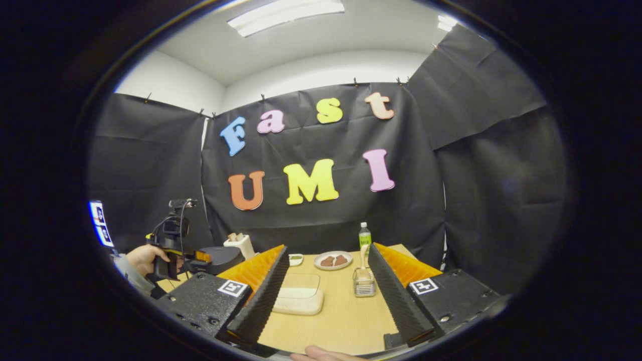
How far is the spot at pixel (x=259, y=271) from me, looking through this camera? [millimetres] I'd estimate 99 millimetres.
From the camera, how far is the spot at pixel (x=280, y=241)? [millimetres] The spot at pixel (x=280, y=241) sits about 1035 millimetres away.
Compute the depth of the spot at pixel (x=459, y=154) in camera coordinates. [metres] I'd say 0.693 metres.
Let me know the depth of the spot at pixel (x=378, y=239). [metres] Maybe 0.972 metres.
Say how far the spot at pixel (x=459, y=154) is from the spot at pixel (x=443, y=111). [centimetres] Approximately 34.1 centimetres.
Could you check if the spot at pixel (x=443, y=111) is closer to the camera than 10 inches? no
